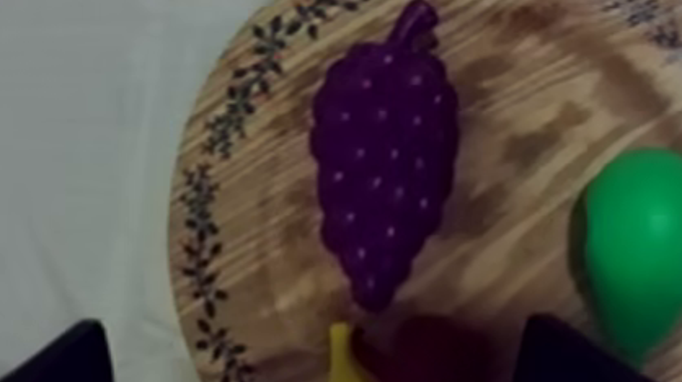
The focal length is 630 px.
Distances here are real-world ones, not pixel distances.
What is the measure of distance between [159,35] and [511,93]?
0.208 meters

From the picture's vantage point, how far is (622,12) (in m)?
0.278

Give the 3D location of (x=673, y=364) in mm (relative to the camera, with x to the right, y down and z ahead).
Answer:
(161, 82, 265)

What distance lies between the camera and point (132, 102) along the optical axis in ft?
1.199

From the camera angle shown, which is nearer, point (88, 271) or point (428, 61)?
point (428, 61)

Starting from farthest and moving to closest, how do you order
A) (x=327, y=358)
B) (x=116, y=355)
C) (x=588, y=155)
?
1. (x=116, y=355)
2. (x=327, y=358)
3. (x=588, y=155)

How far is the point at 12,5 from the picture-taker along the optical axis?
0.402 metres

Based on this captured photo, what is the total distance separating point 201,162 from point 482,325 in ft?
0.557

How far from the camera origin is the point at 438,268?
12.10 inches

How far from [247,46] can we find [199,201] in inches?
3.45

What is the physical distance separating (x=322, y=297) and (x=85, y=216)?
162 mm

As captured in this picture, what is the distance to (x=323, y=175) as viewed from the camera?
28.2 centimetres

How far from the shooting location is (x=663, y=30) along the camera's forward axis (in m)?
0.271

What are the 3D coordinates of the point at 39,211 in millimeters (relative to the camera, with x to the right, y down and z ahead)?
(-198, 12, 384)

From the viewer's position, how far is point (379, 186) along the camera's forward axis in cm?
26.7

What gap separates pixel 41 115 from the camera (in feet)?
1.269

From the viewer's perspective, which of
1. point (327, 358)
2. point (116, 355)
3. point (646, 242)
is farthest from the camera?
point (116, 355)

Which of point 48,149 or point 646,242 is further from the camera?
point 48,149

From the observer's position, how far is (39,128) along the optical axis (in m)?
0.387

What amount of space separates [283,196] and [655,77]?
0.199m

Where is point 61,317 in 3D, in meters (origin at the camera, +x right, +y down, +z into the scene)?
(-0.181, 0.082, 0.375)

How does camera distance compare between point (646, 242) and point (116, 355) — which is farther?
point (116, 355)

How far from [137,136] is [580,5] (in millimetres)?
258
